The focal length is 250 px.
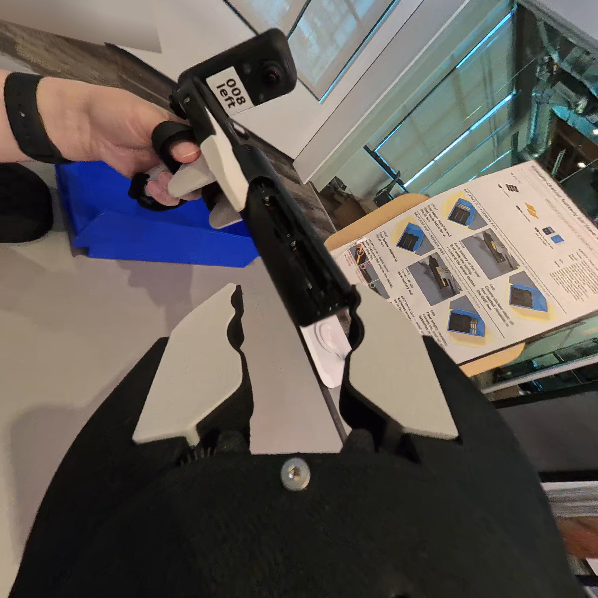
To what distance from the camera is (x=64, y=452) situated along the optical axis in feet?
0.774

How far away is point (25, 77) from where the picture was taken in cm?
20.7

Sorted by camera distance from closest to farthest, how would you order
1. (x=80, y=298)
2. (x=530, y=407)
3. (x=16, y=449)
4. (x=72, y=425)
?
(x=16, y=449) < (x=72, y=425) < (x=80, y=298) < (x=530, y=407)

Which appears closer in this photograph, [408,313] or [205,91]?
[205,91]

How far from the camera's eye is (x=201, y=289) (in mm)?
437

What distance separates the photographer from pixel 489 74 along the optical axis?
359.9 centimetres

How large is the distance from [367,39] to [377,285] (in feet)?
11.417

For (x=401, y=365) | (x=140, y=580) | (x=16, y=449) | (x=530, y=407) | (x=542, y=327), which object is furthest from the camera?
(x=530, y=407)

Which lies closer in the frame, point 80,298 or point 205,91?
point 205,91

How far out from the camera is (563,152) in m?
4.328

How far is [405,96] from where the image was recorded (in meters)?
2.907

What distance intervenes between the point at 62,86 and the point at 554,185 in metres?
0.704

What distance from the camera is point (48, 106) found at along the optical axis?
0.211 m

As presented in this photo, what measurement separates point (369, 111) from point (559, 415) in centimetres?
327.0

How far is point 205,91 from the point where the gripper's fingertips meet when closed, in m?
0.196

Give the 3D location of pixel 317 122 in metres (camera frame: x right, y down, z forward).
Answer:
(0.230, -2.233, 3.170)

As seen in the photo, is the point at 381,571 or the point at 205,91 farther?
the point at 205,91

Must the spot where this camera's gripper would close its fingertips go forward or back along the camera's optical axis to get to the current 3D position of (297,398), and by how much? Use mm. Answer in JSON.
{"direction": "forward", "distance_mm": 314}

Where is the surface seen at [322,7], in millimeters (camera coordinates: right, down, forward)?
(212, -2667, 2297)

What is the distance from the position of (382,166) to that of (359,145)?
113.8cm

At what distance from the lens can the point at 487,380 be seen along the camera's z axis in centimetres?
419.2

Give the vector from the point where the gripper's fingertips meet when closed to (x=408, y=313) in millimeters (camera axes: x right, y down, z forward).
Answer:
(195, 33, 300)

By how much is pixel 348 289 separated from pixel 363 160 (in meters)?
4.562

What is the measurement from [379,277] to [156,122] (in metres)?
0.395

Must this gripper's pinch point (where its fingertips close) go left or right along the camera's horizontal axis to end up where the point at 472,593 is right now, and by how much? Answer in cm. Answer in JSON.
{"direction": "right", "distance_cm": 2.7}

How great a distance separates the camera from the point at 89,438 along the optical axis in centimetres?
6.0

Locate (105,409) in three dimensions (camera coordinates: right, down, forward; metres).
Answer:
(-0.051, 0.029, 0.067)
